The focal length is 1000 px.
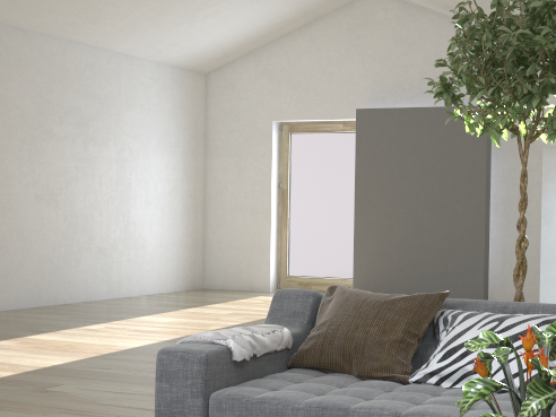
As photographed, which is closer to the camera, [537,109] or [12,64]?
[537,109]

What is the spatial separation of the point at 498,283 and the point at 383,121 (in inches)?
90.4

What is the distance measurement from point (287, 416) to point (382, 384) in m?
0.43

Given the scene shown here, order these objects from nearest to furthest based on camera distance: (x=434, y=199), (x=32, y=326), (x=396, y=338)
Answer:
(x=396, y=338)
(x=32, y=326)
(x=434, y=199)

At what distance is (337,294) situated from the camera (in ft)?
13.0

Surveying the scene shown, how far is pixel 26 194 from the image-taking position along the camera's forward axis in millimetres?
10338

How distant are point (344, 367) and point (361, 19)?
892 cm

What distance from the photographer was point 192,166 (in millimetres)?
12915

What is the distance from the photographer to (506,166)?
1122 cm

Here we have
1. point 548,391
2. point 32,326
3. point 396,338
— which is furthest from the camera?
point 32,326

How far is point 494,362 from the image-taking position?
11.1 feet

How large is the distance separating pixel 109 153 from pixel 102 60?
3.34 ft

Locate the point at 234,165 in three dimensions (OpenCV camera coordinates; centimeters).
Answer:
(-54, -54, 1295)

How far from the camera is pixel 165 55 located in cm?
1211

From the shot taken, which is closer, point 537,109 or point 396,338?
point 396,338

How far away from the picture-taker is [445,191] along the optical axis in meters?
11.2

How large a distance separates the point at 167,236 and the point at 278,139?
6.09ft

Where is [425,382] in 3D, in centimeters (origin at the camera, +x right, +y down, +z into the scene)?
(52, 61, 347)

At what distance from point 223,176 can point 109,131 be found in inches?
79.3

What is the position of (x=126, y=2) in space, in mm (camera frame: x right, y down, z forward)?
(-1509, -2064, 10378)

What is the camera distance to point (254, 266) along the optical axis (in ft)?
42.0

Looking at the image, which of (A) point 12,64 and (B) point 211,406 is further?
(A) point 12,64

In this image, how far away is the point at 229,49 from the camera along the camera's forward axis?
12.5m
